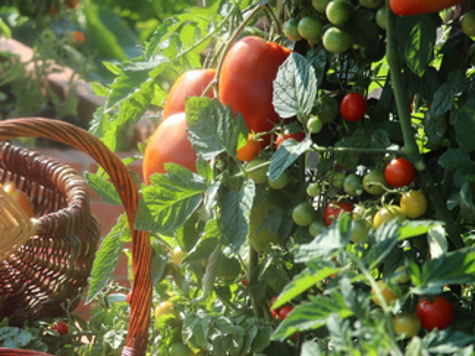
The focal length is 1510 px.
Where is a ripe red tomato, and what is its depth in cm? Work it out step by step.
Pixel: (252, 84)
Opposite edges: (249, 35), (261, 147)
Apparent size = sqrt((261 - 249)^2 + (147 - 35)^2) = 113 px
Real size: about 10.2 cm
Depth = focal length * real size / apparent size = 1510 * 10.2 / 113 = 136.3 cm
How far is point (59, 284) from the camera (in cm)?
178.3
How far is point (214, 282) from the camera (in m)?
1.477
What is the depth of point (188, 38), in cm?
155.3
